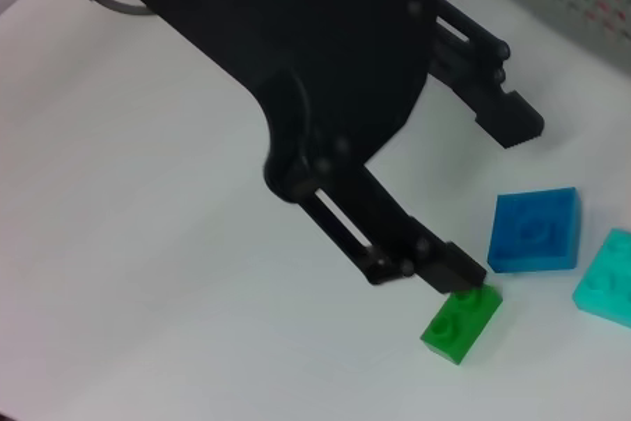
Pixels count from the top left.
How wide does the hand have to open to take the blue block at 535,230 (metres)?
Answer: 0.033 metres.
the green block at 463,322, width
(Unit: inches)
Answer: 0.7 inches.
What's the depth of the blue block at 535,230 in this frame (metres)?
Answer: 0.322 metres.
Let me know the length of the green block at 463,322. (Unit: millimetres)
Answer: 32 millimetres.
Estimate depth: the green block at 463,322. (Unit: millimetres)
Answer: 316 millimetres.
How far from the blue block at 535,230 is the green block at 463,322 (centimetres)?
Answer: 4.5 centimetres.
